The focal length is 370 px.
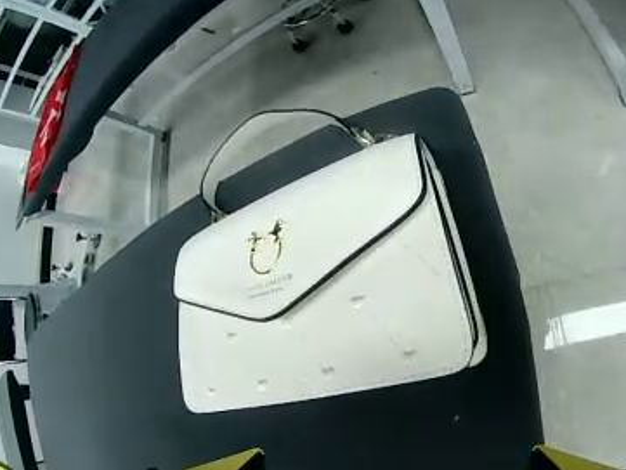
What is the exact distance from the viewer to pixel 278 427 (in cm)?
25.9

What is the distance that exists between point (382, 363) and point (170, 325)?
270 millimetres

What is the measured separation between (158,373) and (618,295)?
957 millimetres

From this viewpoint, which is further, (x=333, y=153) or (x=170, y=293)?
(x=170, y=293)

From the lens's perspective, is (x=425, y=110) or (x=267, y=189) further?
(x=267, y=189)

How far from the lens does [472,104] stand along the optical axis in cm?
99.3

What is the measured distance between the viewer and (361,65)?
4.143 ft

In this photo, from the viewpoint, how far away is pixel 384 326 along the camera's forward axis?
16.4 cm

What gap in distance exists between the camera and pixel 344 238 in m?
0.183

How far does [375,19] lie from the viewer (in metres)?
1.296

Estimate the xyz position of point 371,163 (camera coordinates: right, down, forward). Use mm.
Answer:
(29, -38, 189)

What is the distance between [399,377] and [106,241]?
2407 millimetres

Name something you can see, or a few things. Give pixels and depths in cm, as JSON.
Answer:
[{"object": "gold emblem", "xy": [267, 250], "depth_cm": 20.9}]

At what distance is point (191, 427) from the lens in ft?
1.044

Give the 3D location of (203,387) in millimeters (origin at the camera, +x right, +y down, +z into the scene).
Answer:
(-76, 95, 220)

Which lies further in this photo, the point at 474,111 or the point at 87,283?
the point at 474,111

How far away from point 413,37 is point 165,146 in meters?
1.357

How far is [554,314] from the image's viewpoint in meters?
0.739
